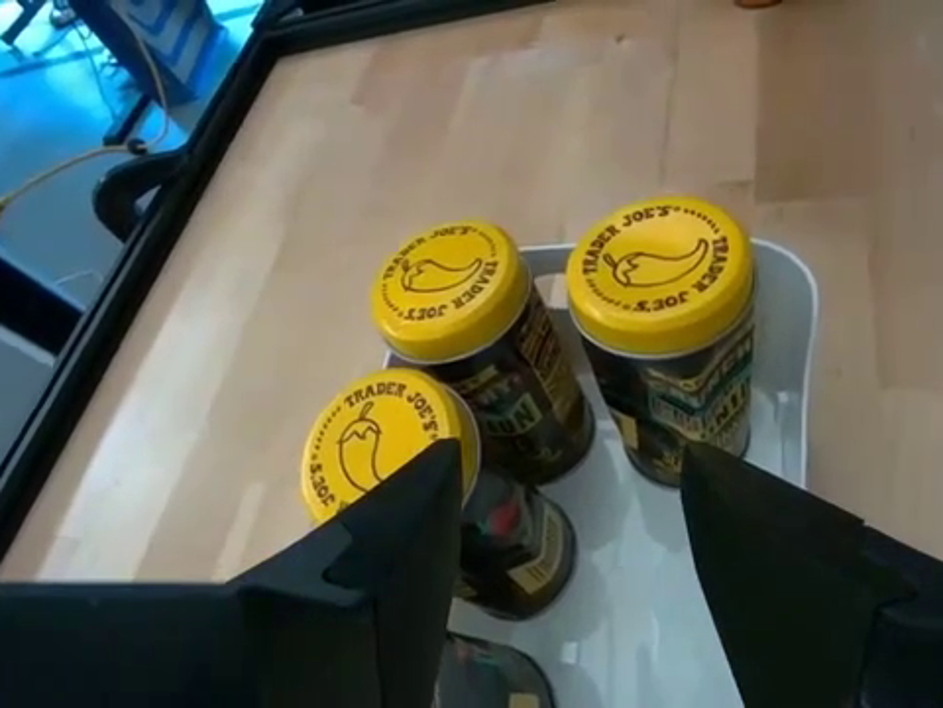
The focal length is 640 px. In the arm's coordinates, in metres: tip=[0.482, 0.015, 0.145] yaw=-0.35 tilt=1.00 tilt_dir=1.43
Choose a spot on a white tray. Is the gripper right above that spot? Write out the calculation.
White tray: at (621, 642)
Going straight down, the gripper lands at: (660, 637)
Gap right in the image ≈ -0.013 m
Gap up in the image ≈ 0.000 m
Image right, in the arm's axes = (cos(yaw), sin(yaw)) = (cos(-0.35), sin(-0.35)) = (0.939, -0.343)
Image up, in the arm's axes = (-sin(yaw), cos(yaw)) = (0.343, 0.939)
Move = gap right * image right + gap up * image up = -0.013 * (0.939, -0.343) + 0.000 * (0.343, 0.939) = (-0.012, 0.004) m
Target = tip + move = (0.482, 0.015) + (-0.012, 0.004) = (0.470, 0.019) m
Length of the move = sqrt((-0.012)^2 + 0.004^2) = 0.013 m
Lined up (within 0.02 m)? 0.013 < 0.02, so yes
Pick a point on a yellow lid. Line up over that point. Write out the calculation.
Yellow lid: at (661, 264)
Going straight down, the gripper lands at: (660, 637)
Gap right in the image ≈ 0.024 m
Gap up in the image ≈ 0.067 m
Image right, in the arm's axes = (cos(yaw), sin(yaw)) = (cos(-0.35), sin(-0.35)) = (0.939, -0.343)
Image up, in the arm's axes = (-sin(yaw), cos(yaw)) = (0.343, 0.939)
Move = gap right * image right + gap up * image up = 0.024 * (0.939, -0.343) + 0.067 * (0.343, 0.939) = (0.046, 0.055) m
Target = tip + move = (0.482, 0.015) + (0.046, 0.055) = (0.528, 0.070) m
Length of the move = sqrt(0.046^2 + 0.055^2) = 0.072 m
Lined up before moving (within 0.02 m)? 0.072 >= 0.02, so no
